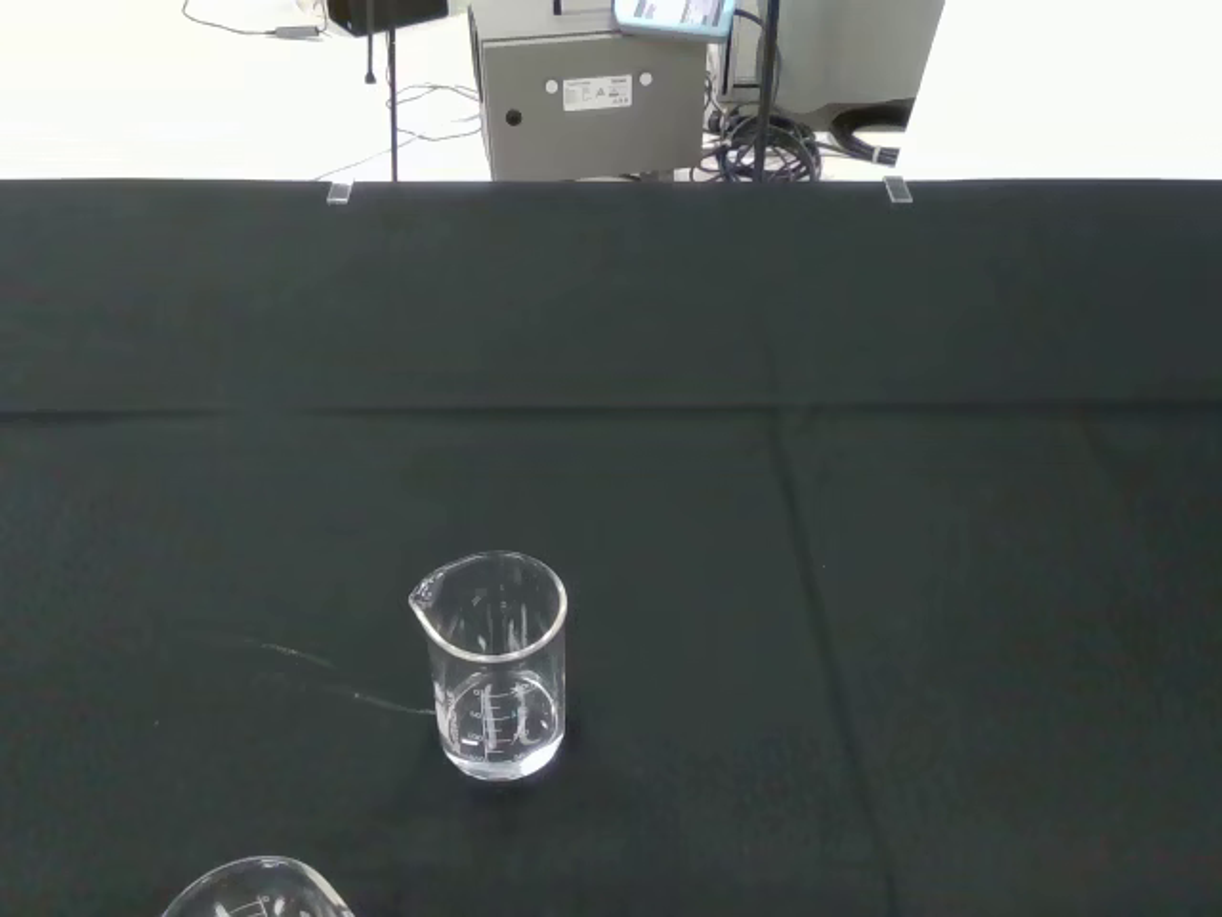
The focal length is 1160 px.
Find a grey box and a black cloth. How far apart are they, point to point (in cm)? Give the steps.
Grey box: at (583, 88), depth ≈ 211.1 cm
Black cloth: at (858, 572), depth ≈ 68.9 cm
Difference in the image plane ≈ 76.4 cm
Depth difference = 211.1 - 68.9 = 142.2 cm
Total distance = √(difference in the image plane² + depth difference²) = √(76.4² + 142.2²) = 161.4 cm
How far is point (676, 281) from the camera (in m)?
0.925
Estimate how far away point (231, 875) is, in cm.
46.3
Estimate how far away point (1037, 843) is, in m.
0.558
